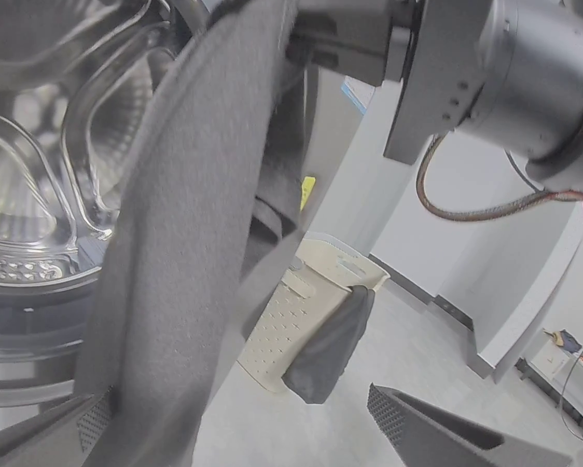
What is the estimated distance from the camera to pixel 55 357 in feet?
0.535

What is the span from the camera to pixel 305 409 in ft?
2.088

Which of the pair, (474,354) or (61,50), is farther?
(474,354)

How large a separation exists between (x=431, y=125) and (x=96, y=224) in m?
0.527

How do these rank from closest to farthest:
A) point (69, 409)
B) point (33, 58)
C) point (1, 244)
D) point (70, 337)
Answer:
point (69, 409)
point (70, 337)
point (33, 58)
point (1, 244)

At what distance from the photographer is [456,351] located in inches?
63.22

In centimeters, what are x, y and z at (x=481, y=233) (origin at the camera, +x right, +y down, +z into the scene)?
(161.0, -2.6, 208.9)

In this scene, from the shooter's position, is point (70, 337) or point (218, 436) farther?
point (218, 436)

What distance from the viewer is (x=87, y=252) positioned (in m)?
0.355

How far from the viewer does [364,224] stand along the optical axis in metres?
2.143

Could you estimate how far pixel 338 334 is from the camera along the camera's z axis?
531mm

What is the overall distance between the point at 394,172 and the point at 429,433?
7.048ft

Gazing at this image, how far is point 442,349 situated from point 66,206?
1913mm

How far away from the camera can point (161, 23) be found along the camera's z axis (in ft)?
1.098

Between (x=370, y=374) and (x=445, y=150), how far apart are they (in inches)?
75.60

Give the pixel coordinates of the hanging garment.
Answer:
(184, 250)

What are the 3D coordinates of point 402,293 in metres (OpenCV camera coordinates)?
(0.945, 0.485, 2.200)

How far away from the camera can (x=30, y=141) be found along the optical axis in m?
0.269
